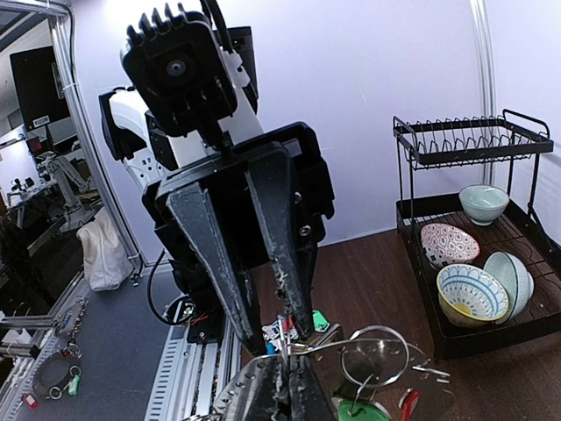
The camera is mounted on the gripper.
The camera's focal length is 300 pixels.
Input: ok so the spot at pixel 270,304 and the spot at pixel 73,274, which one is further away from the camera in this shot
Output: The spot at pixel 73,274
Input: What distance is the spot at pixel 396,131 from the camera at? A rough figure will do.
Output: 0.55 meters
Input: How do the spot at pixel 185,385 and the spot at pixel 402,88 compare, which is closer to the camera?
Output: The spot at pixel 185,385
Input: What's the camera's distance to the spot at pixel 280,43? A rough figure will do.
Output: 0.57 meters
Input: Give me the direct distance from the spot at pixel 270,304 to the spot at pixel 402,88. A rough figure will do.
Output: 0.56 meters
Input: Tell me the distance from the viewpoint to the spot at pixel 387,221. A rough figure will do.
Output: 0.76 meters
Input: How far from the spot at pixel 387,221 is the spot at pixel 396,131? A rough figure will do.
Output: 0.29 meters
